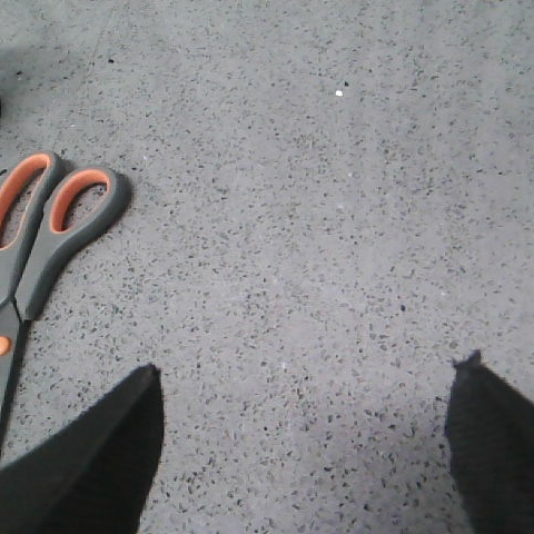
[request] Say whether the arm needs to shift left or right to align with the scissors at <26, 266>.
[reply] left
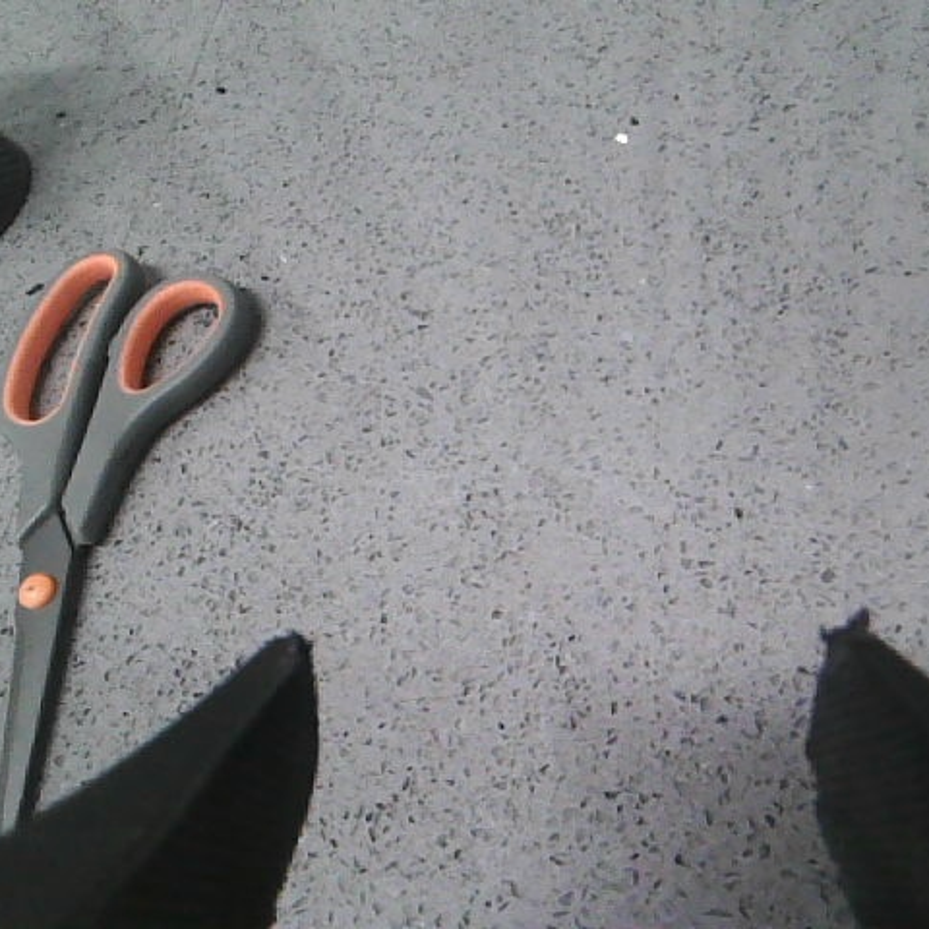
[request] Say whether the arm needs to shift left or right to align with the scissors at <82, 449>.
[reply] left
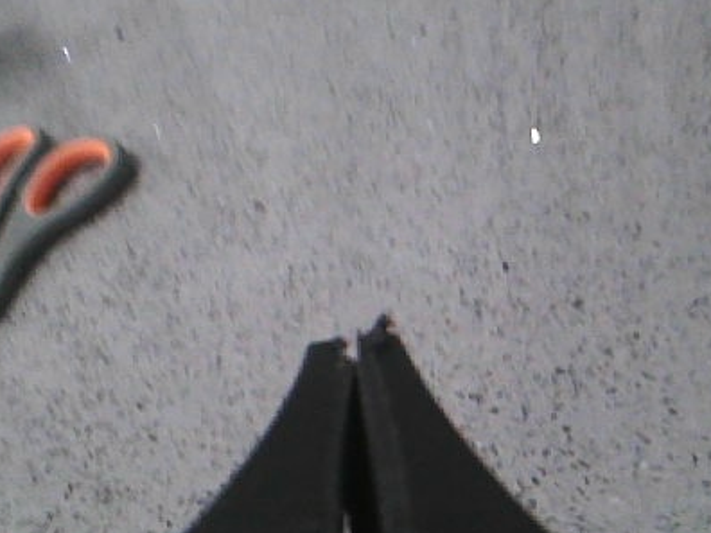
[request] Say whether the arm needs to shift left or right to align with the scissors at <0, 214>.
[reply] left
